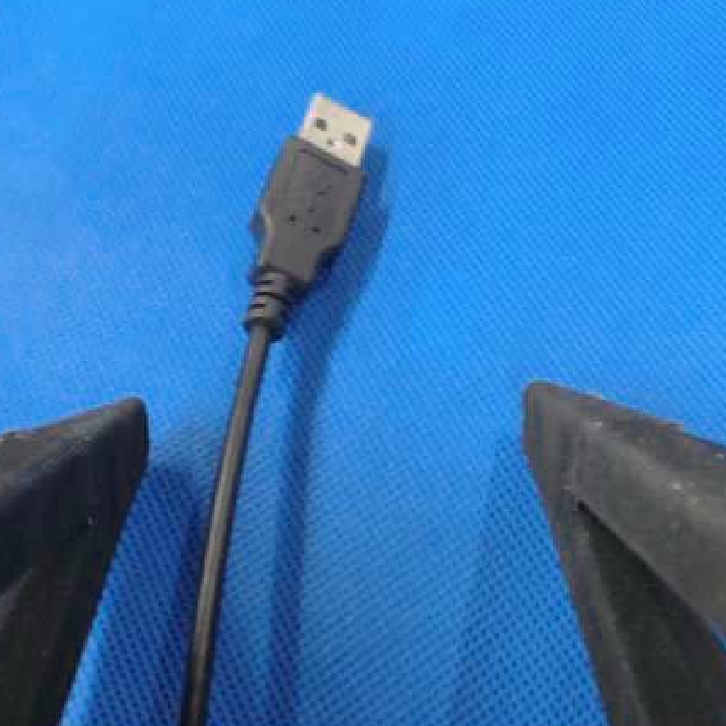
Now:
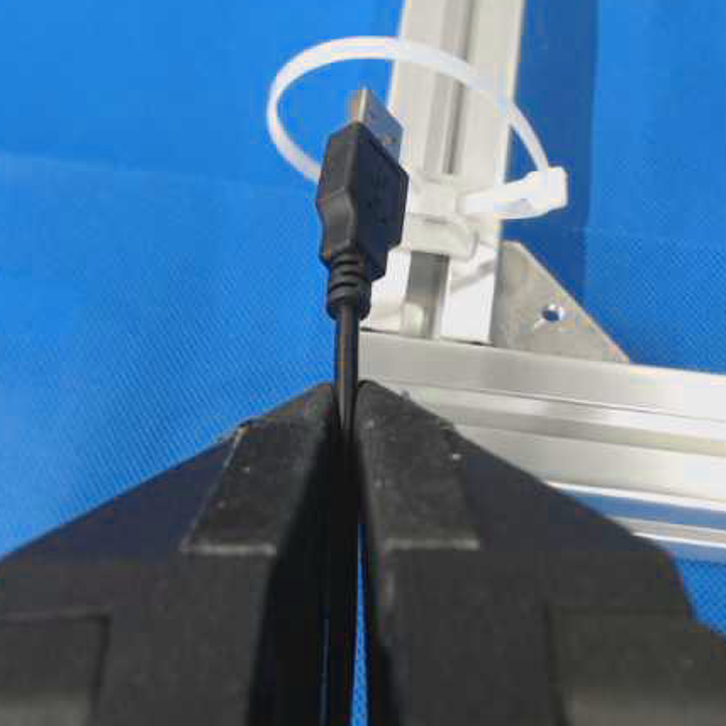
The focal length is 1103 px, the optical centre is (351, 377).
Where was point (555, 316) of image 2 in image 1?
out of view
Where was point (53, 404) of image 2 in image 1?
out of view
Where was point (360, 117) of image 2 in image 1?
moved
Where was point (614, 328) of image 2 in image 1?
out of view
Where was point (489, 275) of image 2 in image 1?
out of view
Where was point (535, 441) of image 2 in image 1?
out of view
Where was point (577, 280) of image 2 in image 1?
out of view
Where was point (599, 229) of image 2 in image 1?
out of view
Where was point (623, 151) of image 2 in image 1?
out of view
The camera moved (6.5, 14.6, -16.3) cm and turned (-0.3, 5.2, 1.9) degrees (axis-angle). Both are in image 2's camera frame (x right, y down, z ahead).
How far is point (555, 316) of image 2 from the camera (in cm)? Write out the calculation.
Match in image 1: out of view, so can't triangulate
Depth by eye ~ 23.6 cm
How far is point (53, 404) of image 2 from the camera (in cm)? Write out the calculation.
Match in image 1: out of view, so can't triangulate
Depth by eye ~ 25.0 cm
